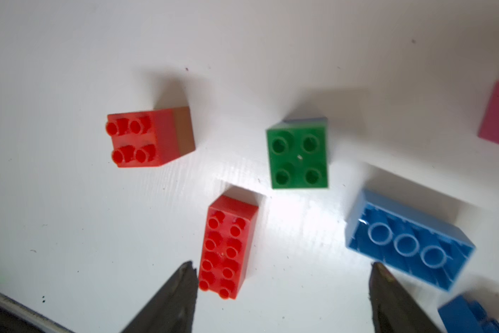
distance the long blue brick at x=410, y=239 and the long red brick at x=228, y=246
In m, please.
Answer: 0.113 metres
How wide must the gripper open to fit around the long red brick at x=228, y=246? In m, please.
Answer: 0.033 metres
The long red brick at x=228, y=246 — real length? In m, please.
Answer: 0.065 metres
